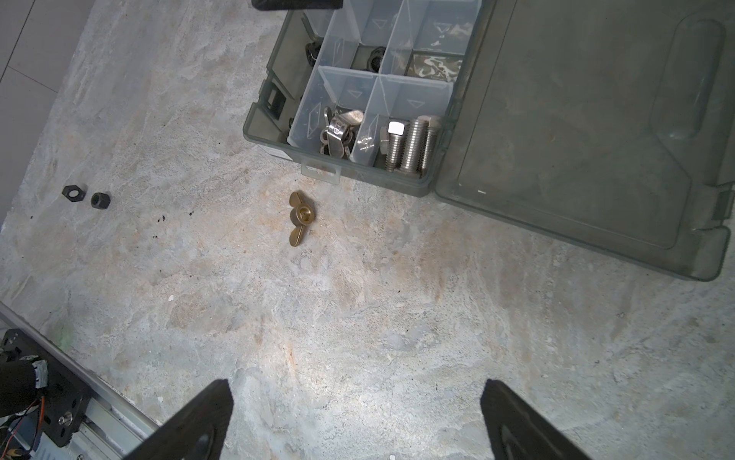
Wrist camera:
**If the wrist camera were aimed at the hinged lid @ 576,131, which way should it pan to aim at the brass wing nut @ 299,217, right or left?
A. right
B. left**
B

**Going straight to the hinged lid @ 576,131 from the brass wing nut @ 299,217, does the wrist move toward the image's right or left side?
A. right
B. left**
A

